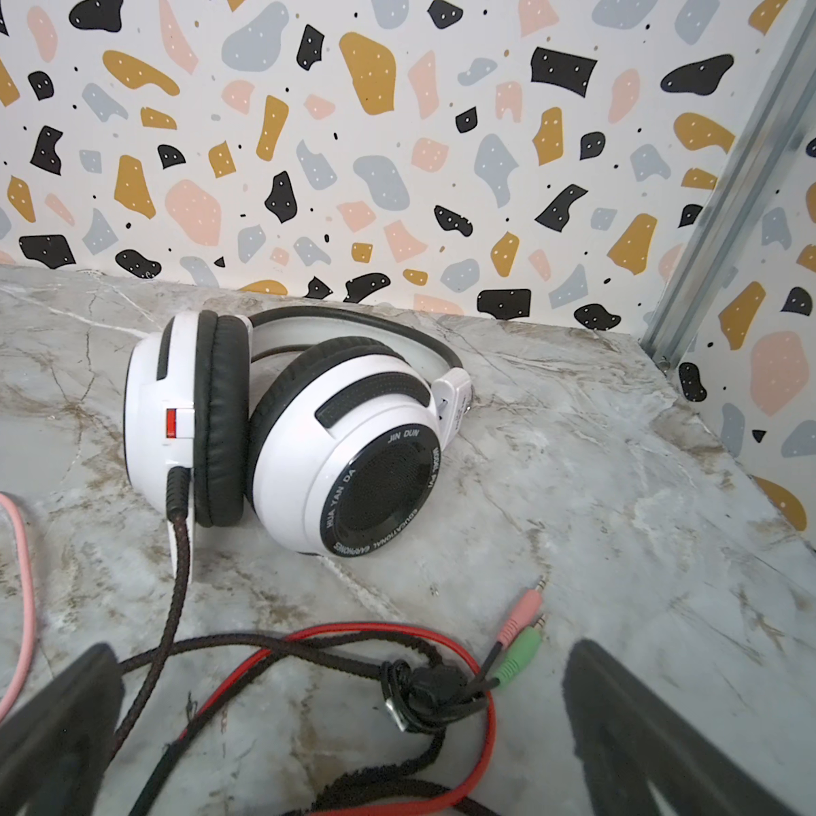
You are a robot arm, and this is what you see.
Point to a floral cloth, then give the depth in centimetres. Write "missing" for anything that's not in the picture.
missing
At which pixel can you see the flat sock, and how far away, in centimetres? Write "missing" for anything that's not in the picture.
missing
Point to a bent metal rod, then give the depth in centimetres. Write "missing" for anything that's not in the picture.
missing
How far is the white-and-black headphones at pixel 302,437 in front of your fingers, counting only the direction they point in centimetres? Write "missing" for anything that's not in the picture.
9.3 centimetres.
